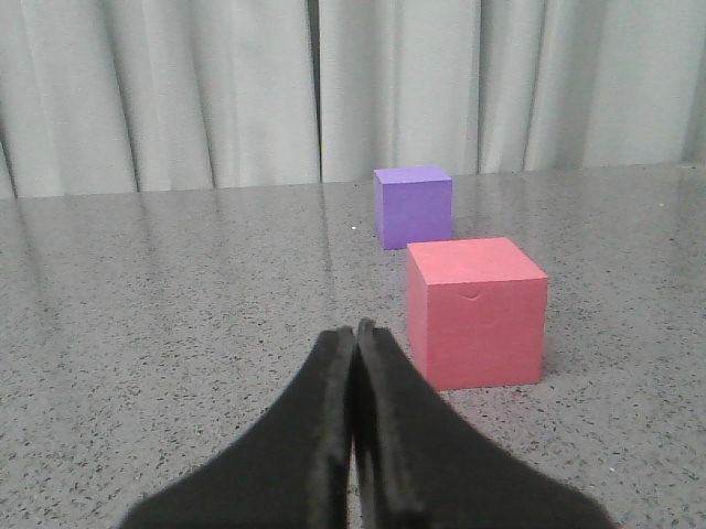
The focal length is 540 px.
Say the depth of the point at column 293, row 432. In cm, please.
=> Looks like 7.5 cm.
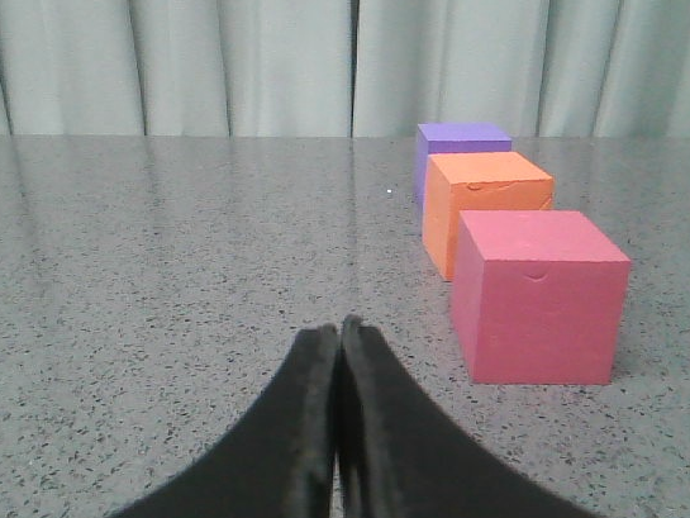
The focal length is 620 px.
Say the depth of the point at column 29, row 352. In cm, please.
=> Looks like 29.8 cm.
